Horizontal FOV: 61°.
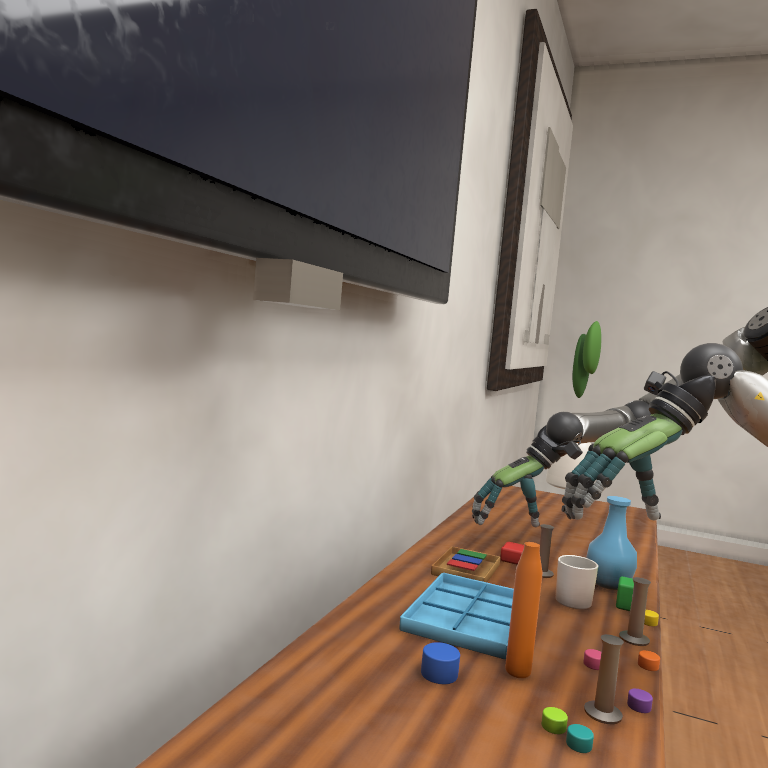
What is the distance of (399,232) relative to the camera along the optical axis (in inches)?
53.56

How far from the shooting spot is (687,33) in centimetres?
367.9

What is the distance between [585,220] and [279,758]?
13.599 ft

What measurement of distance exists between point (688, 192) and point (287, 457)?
3.644m

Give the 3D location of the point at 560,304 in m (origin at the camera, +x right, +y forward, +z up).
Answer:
(1.180, 4.344, 0.532)

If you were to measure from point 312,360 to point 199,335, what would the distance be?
38.8cm

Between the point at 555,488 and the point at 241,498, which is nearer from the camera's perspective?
the point at 241,498

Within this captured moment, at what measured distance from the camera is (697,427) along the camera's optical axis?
13.319 ft

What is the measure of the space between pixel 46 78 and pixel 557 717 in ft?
2.712

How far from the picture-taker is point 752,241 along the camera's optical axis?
12.810ft

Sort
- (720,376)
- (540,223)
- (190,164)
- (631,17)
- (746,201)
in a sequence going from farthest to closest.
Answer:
(746,201) > (631,17) > (540,223) > (720,376) > (190,164)

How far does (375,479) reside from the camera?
1.829 metres

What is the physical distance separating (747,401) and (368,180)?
0.732m

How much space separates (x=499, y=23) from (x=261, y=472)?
2.072 m

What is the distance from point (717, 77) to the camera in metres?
3.939

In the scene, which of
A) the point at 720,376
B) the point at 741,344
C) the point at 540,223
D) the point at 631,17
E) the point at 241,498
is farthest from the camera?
the point at 631,17

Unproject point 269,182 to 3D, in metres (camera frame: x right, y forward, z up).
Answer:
(-0.159, 0.900, 0.279)

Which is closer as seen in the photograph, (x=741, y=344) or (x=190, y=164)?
(x=190, y=164)

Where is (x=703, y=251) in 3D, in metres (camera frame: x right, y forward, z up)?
(1.970, 4.007, 0.817)

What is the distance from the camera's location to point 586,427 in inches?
53.14

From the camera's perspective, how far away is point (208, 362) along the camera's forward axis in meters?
1.077

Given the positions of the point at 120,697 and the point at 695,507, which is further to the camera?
the point at 695,507

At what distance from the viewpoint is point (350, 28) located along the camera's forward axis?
41.88 inches
